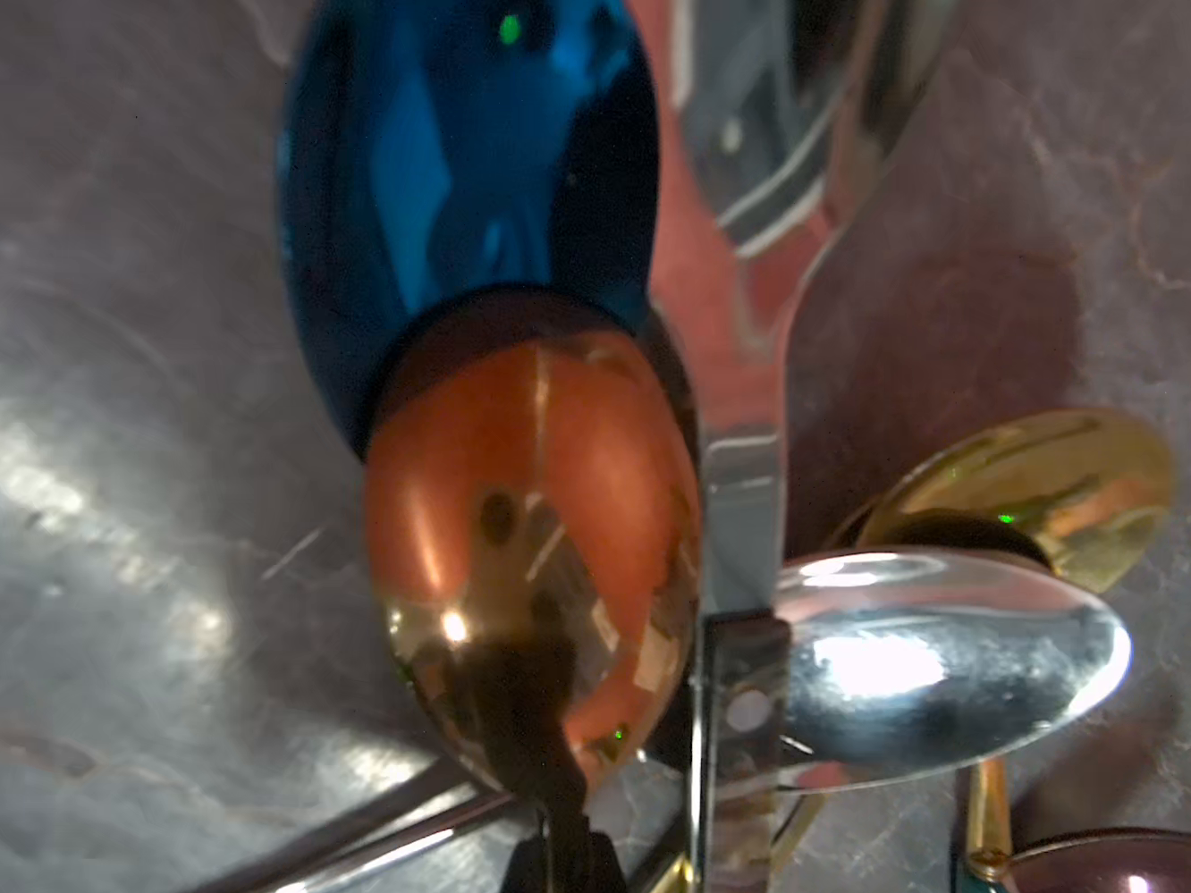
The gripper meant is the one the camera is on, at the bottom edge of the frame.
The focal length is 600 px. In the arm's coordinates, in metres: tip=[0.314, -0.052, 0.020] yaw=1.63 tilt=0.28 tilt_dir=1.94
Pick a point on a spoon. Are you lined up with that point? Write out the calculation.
Spoon: pixel (1132, 873)
Where the gripper would land: (548, 816)
Offset right in the image ≈ 0.119 m
Offset up in the image ≈ -0.027 m
Image right, in the arm's axes = (cos(yaw), sin(yaw)) = (cos(1.63), sin(1.63)) = (-0.059, 0.998)
Image up, in the arm's axes = (-sin(yaw), cos(yaw)) = (-0.998, -0.059)
Move = offset right * image right + offset up * image up = 0.119 * (-0.059, 0.998) + (-0.027) * (-0.998, -0.059) = (0.020, 0.120) m
New position = tip + move = (0.314, -0.052) + (0.020, 0.120) = (0.334, 0.068) m
Distance to move = sqrt(0.020^2 + 0.120^2) = 0.122 m
Lined up (within 0.02 m)? 0.122 >= 0.02, so no
